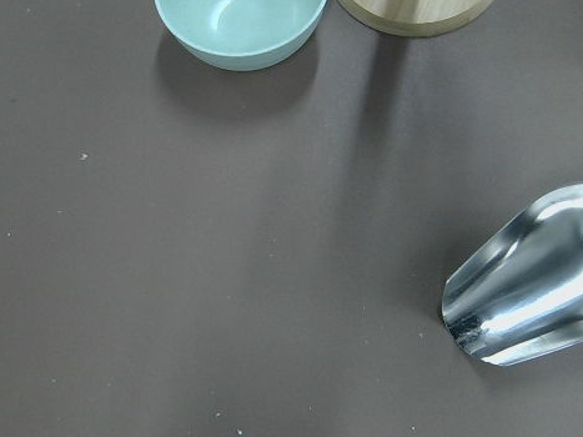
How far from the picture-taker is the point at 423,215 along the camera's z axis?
43.6 cm

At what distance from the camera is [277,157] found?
1.498 ft

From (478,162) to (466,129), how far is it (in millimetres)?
30

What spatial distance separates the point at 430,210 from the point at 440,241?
25mm

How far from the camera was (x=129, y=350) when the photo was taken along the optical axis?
41.6 cm

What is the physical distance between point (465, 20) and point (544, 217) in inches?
7.28

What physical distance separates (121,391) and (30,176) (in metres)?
0.190

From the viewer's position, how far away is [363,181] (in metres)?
0.446

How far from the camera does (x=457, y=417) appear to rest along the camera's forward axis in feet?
1.280

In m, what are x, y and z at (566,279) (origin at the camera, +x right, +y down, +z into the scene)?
(0.183, 0.040, 0.388)

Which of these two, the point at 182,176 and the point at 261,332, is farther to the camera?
the point at 182,176

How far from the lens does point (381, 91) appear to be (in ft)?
1.541

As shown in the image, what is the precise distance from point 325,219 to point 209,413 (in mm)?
164

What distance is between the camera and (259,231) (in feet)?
1.438

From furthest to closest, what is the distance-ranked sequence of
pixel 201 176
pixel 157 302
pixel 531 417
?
pixel 201 176, pixel 157 302, pixel 531 417

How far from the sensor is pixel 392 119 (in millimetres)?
462

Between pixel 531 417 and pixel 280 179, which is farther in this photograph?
pixel 280 179

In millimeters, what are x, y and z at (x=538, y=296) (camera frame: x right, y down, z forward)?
(165, 52, 388)

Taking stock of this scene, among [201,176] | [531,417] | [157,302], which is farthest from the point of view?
[201,176]

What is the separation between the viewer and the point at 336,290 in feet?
1.382

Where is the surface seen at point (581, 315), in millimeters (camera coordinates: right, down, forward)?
(191, 64, 383)

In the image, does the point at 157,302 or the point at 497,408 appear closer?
the point at 497,408

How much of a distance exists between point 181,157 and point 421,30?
221mm
